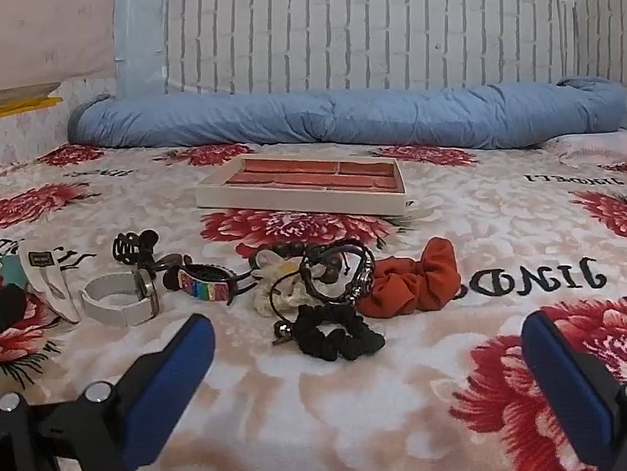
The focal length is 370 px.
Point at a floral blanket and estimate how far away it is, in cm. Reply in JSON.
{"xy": [423, 463], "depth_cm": 15.7}
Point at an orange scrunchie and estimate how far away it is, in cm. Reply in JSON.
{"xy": [406, 286], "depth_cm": 30.6}
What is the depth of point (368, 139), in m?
1.08
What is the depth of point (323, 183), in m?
0.69
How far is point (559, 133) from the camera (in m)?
1.02
